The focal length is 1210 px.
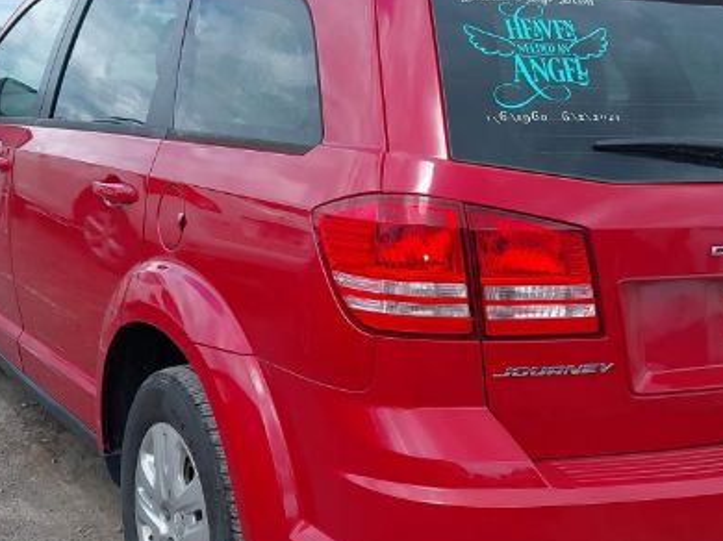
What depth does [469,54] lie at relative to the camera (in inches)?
97.3

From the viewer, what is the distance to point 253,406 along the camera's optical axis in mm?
2596

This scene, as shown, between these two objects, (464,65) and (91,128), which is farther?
(91,128)

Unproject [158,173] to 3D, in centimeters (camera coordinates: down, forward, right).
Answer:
(-25, 309, -51)

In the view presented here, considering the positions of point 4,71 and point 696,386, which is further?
point 4,71

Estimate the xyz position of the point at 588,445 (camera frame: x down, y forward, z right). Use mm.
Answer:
(349, 2398, 452)

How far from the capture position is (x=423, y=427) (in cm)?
230

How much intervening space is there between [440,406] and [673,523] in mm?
532

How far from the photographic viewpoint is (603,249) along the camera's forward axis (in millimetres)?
2341

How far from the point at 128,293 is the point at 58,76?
4.07 feet

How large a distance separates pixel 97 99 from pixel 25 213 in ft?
1.79

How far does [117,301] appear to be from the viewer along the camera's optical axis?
319 cm

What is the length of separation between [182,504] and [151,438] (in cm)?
21

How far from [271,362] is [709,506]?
94cm

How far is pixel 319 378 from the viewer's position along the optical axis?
2.41 metres

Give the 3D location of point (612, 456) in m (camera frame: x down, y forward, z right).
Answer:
(0.38, 2.43, 0.51)

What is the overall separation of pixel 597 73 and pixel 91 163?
158 cm

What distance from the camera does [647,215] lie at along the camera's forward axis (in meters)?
2.38

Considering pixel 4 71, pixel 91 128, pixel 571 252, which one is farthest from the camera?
pixel 4 71

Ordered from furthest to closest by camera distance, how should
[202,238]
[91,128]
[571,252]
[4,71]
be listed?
[4,71], [91,128], [202,238], [571,252]

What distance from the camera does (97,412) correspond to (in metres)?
3.49

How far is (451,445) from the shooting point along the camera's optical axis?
7.52ft
